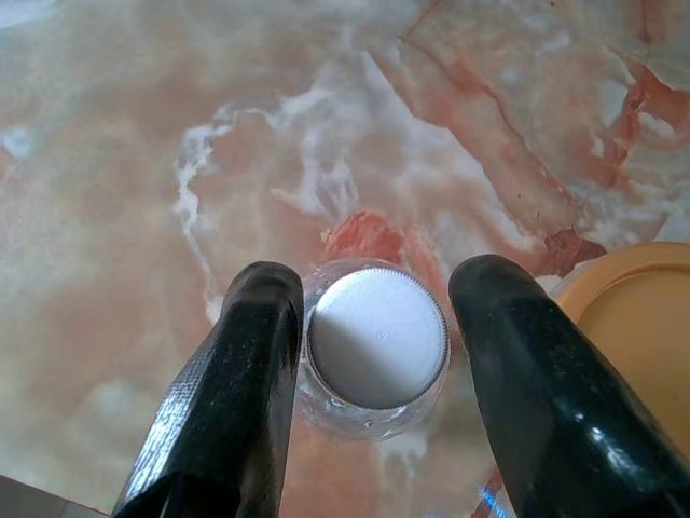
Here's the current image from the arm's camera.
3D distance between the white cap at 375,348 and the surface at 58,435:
19.3 centimeters.
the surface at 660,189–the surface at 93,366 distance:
33.7 centimeters.
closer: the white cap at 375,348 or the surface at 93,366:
The white cap at 375,348.
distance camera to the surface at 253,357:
6.7 centimeters.
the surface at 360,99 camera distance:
26.1 centimeters.
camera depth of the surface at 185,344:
21.9 centimeters.
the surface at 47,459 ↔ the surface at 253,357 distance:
20.1 centimeters.
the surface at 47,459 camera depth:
20.3 centimeters.
